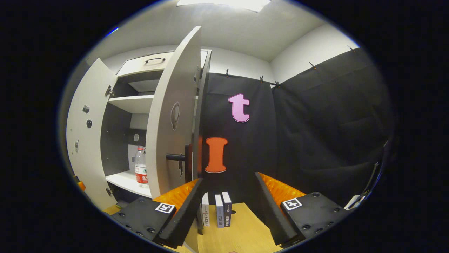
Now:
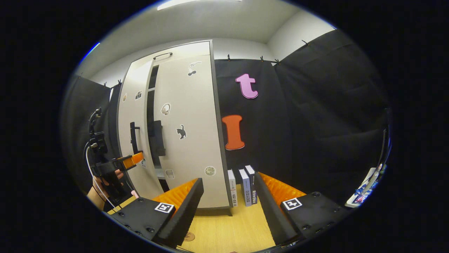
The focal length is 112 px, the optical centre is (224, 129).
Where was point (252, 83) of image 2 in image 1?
[245, 105]
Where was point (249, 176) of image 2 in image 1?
[224, 204]
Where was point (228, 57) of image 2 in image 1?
[226, 72]
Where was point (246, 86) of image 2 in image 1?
[239, 108]
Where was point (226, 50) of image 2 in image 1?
[226, 63]
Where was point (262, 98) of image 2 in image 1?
[253, 123]
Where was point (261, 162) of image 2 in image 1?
[240, 189]
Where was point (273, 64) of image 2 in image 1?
[271, 86]
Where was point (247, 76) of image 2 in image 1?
[242, 96]
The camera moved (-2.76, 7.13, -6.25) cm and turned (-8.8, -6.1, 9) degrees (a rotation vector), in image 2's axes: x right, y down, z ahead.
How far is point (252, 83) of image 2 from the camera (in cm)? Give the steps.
Match in image 1: (245, 105)
Lens distortion: too large to triangulate
Estimated depth ≈ 98.6 cm
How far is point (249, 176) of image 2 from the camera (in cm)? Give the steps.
Match in image 1: (224, 204)
Lens distortion: too large to triangulate
Estimated depth ≈ 58.7 cm
